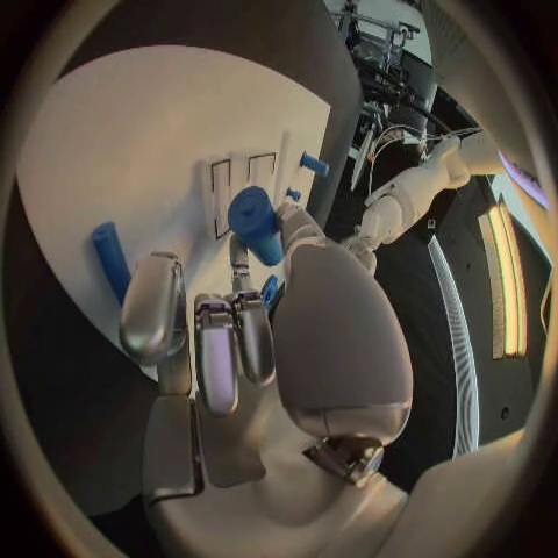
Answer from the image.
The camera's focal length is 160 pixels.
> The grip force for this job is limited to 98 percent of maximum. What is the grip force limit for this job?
98 percent of maximum
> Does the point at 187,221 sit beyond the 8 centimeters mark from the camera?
yes
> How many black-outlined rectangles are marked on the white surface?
There are two black-outlined rectangles.
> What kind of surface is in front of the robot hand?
It is a smooth white surface with a curved edge.
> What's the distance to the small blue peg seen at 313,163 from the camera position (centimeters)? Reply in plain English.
From the lens, the small blue peg seen at 313,163 is about 20.5 centimeters away.
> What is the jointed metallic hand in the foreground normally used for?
It is normally used for gripping and handling objects.
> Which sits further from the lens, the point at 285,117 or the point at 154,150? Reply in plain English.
Comparing the point at 285,117 and the point at 154,150, the more distant object is the point at 285,117.
